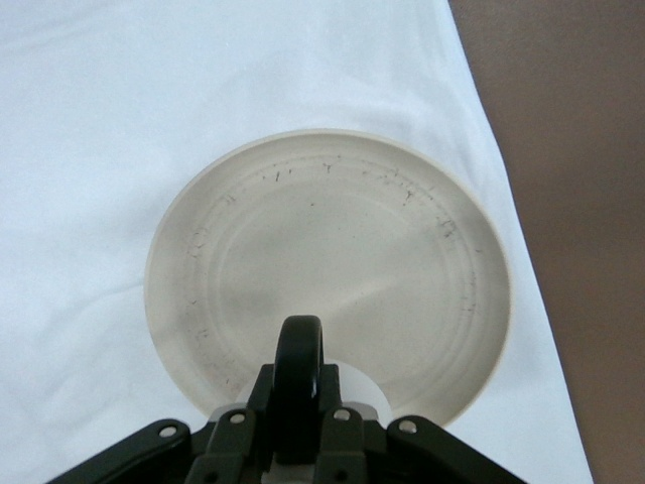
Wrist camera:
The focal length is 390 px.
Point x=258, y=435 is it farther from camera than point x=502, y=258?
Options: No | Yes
No
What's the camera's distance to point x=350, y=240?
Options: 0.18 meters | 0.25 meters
0.25 meters
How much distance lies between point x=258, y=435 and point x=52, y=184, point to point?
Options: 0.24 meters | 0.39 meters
0.24 meters
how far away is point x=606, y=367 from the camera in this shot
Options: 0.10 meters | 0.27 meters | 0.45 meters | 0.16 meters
0.27 meters
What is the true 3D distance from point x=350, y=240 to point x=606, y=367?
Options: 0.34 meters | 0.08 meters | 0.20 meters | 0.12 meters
0.20 meters
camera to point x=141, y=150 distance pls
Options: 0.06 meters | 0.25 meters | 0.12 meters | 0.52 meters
0.25 meters
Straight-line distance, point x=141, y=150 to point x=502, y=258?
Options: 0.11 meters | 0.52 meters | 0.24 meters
0.24 meters
